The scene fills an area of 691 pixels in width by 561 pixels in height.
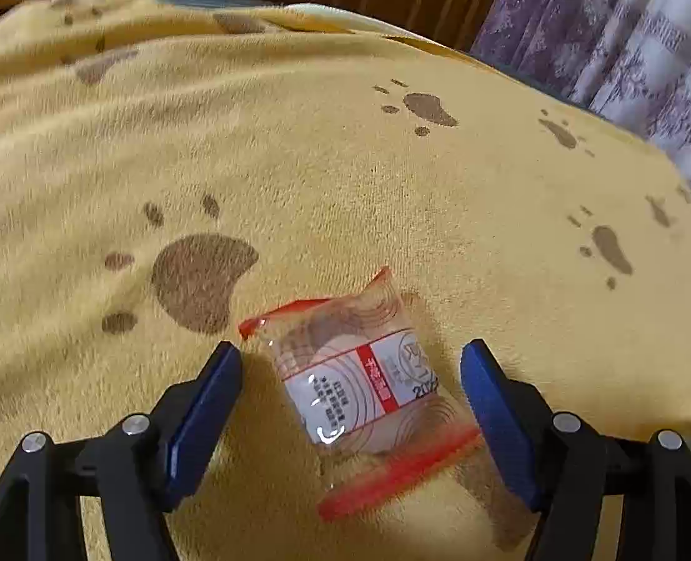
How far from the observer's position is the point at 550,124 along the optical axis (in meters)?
0.303

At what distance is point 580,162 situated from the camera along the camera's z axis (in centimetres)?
27.7

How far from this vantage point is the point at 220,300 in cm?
13.4

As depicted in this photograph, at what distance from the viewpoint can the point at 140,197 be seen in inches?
5.70

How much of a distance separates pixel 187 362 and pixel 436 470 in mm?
92

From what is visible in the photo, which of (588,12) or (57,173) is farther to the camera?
(588,12)

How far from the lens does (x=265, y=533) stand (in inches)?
3.79

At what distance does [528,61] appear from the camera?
722 millimetres

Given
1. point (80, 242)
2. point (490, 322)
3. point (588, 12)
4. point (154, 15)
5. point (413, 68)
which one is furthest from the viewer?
point (588, 12)

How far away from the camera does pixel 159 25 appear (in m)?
0.197

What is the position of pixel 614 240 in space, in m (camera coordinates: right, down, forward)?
(0.193, -0.024, 0.226)

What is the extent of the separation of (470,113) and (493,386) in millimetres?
238

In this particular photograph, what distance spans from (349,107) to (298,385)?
0.593 ft

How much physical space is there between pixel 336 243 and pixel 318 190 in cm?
3.1

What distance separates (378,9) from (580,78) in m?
0.653

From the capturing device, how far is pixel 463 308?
16.1 centimetres

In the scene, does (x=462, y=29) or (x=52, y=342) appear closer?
(x=52, y=342)

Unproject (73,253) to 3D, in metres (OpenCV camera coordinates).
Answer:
(-0.106, -0.008, 0.122)

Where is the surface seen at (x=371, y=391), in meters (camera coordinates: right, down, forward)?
(0.007, 0.033, 0.110)

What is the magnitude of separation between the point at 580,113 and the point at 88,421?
484 millimetres

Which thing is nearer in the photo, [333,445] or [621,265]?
[333,445]

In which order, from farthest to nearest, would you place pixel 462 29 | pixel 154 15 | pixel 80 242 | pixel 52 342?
pixel 462 29, pixel 154 15, pixel 80 242, pixel 52 342

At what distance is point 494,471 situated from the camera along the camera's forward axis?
123mm
